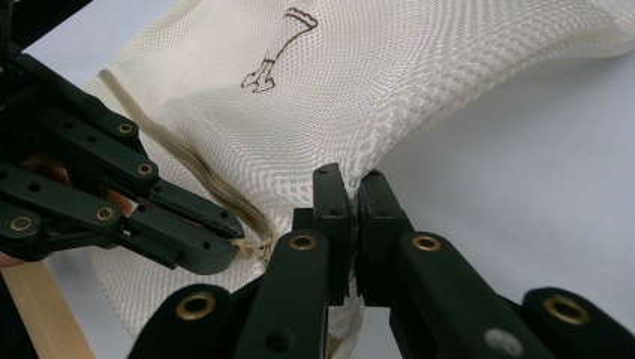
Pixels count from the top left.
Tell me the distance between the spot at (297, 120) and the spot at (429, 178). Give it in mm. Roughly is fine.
84mm

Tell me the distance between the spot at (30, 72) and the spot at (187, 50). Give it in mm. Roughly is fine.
190mm

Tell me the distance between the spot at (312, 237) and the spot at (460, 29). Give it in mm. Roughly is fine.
112mm

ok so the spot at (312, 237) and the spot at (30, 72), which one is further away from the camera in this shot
the spot at (30, 72)

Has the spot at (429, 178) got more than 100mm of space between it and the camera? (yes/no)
yes

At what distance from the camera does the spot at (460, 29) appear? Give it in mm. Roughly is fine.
132mm

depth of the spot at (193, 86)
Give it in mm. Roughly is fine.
276mm

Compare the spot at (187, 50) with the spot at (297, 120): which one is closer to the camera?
the spot at (297, 120)

